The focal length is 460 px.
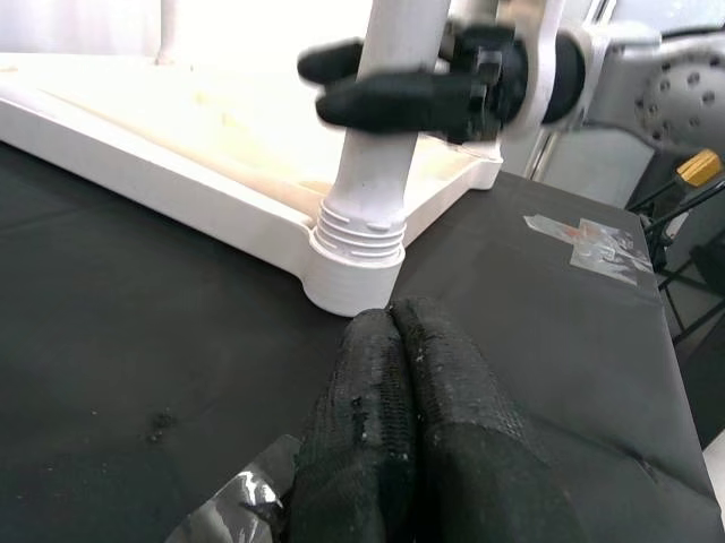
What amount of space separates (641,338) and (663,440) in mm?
115

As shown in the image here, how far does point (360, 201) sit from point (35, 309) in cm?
16.5

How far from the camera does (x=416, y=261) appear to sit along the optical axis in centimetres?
36.7

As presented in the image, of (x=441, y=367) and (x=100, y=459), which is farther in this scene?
(x=100, y=459)

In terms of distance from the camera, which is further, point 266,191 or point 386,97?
point 266,191

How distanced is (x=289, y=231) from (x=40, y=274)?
0.439ft

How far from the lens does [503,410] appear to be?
0.203ft

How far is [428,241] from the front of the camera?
1.348 ft

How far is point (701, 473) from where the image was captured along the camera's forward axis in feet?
0.72

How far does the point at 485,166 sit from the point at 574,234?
0.438ft

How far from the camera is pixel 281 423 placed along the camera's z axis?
18.8cm

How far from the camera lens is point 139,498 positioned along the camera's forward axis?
148mm

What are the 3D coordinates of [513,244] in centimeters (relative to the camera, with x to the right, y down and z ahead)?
(14.6, -3.0, 45.4)

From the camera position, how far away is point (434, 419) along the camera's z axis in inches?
2.40

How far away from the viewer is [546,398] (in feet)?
0.81

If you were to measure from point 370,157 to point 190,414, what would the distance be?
0.458 ft

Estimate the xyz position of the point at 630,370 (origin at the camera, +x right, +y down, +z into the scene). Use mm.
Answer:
(167, 60, 290)

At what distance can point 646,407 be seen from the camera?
25.8cm

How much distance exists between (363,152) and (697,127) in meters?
0.18

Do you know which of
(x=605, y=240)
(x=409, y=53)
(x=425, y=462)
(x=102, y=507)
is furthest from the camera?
(x=605, y=240)

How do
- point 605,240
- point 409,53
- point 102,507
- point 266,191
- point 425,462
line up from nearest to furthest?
1. point 425,462
2. point 102,507
3. point 409,53
4. point 266,191
5. point 605,240

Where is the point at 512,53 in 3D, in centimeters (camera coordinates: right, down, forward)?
(7.0, -10.7, 21.9)

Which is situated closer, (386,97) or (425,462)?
(425,462)
